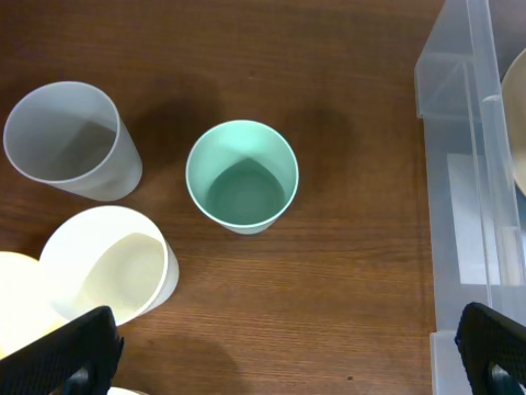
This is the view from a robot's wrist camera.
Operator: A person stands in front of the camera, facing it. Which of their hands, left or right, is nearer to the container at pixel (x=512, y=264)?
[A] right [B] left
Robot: [B]
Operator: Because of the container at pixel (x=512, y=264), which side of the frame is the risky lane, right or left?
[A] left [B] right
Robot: [B]
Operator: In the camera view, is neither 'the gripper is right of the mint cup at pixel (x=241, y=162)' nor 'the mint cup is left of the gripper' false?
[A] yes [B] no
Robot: [A]
